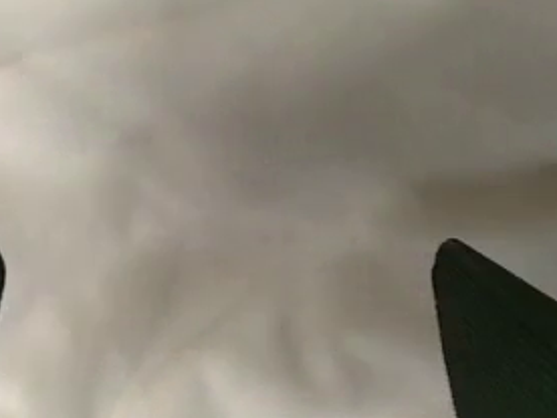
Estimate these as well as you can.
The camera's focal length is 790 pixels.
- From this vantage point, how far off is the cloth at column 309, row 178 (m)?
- 0.20 m
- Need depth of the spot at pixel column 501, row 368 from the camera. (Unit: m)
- 0.11 m
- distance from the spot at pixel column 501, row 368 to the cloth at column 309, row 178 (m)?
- 0.10 m
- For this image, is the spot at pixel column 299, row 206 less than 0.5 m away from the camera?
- Yes
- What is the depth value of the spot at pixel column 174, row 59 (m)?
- 0.19 m
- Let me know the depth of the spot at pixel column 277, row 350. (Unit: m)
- 0.23 m
